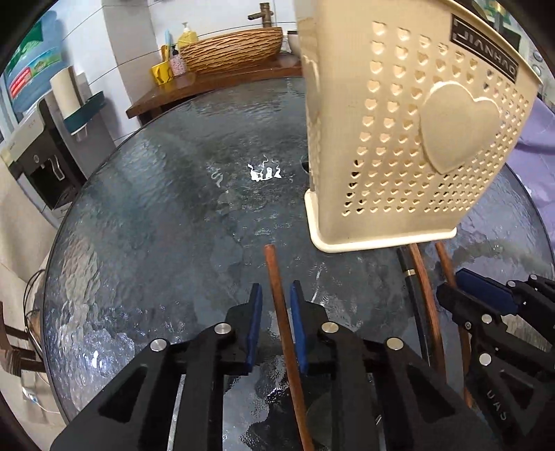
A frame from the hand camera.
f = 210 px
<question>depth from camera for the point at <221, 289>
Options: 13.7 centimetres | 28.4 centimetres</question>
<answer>13.7 centimetres</answer>
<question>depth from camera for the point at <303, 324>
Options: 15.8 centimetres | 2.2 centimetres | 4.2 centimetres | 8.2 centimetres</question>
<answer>8.2 centimetres</answer>
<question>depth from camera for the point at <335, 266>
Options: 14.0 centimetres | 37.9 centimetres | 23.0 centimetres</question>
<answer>14.0 centimetres</answer>
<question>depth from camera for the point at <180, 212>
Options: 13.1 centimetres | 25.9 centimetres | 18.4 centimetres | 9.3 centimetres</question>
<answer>18.4 centimetres</answer>
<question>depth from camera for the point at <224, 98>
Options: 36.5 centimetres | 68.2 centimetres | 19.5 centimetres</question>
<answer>36.5 centimetres</answer>
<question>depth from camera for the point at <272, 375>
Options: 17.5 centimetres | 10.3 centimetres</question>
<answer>10.3 centimetres</answer>
